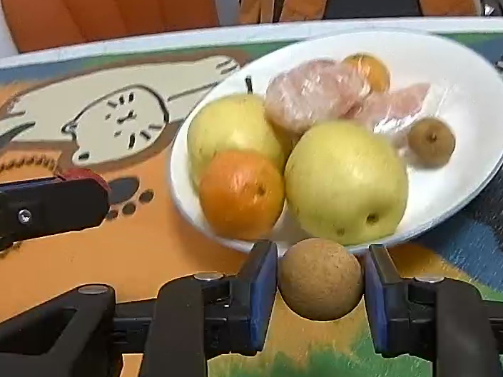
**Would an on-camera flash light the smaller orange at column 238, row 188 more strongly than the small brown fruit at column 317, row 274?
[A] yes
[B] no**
[B] no

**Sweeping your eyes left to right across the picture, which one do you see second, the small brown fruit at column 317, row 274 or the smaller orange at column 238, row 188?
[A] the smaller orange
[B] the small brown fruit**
[B] the small brown fruit

